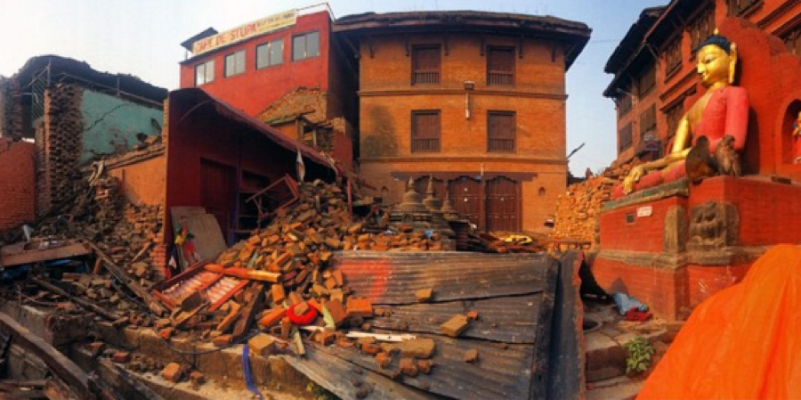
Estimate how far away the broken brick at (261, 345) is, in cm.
411.7
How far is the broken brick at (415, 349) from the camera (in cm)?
367.2
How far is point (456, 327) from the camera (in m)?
3.818
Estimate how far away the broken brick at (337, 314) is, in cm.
450.0
